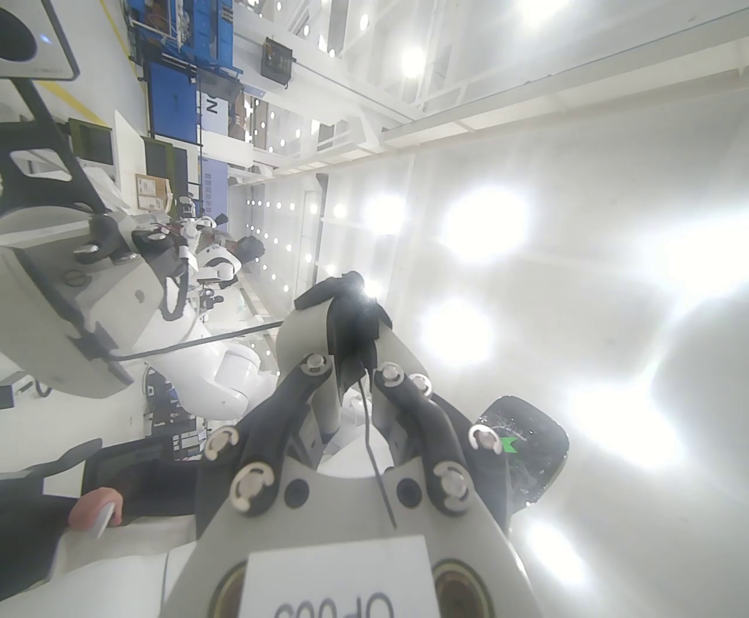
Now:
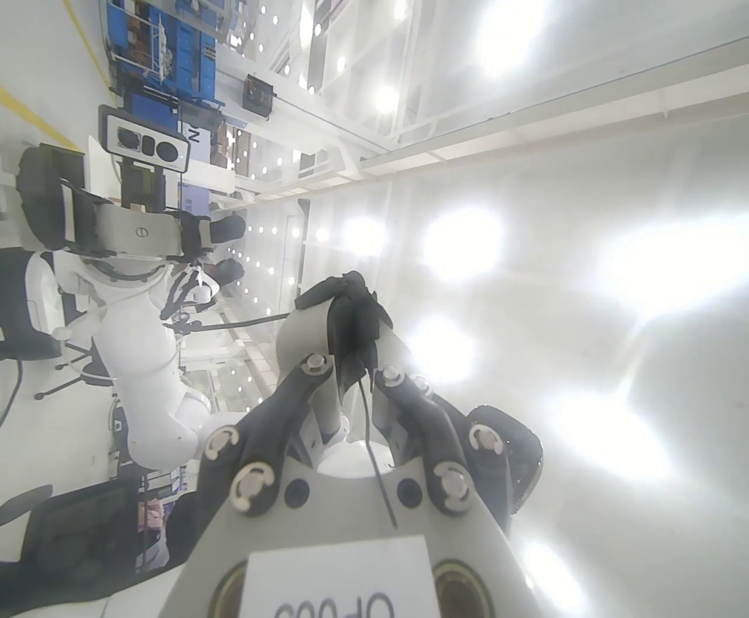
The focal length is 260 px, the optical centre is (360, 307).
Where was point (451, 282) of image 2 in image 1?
[472, 264]
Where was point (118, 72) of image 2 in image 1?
[137, 39]
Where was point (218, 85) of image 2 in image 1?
[236, 51]
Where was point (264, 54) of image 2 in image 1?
[283, 13]
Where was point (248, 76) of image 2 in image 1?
[266, 39]
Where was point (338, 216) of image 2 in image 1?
[357, 192]
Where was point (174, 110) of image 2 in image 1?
[193, 79]
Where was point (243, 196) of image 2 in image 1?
[261, 171]
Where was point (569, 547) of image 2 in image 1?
[574, 527]
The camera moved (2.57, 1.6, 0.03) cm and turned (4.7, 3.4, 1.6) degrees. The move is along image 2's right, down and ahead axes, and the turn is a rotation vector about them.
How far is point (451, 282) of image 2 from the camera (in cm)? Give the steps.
Match in image 1: (472, 264)
Lens distortion: small
With the camera's turn undone = (472, 264) rotated by (-4.7, -3.4, -1.6) degrees = (452, 284)
Parallax in y = 284 - 282 = 2 px, too small to triangulate
Depth ≈ 445.5 cm
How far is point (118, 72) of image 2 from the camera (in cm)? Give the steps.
Match in image 1: (137, 39)
Lens distortion: small
With the camera's turn undone = (137, 39) rotated by (-4.7, -3.4, -1.6) degrees = (121, 73)
Parallax in x = 121 - 118 = 3 px, too small to triangulate
Depth ≈ 388.1 cm
